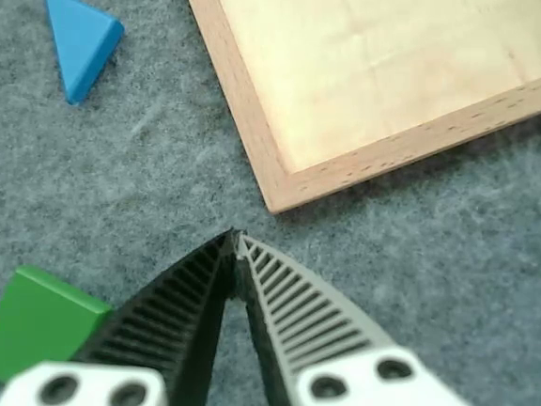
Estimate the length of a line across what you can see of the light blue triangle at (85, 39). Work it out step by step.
Physical size: about 2.4 cm
Opposite edges: (56, 46), (123, 32)
Apparent size = sqrt((123 - 56)^2 + (46 - 32)^2) = 68 px
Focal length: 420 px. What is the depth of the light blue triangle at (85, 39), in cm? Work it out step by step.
Distance = focal length * physical size / apparent size = 420 * 2.4 / 68 = 14.8 cm
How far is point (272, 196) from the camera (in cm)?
13.3
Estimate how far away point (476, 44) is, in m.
0.135
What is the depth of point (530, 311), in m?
0.123
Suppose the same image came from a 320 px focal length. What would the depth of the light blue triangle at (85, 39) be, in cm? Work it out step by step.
Distance = focal length * physical size / apparent size = 320 * 2.4 / 68 = 11.3 cm
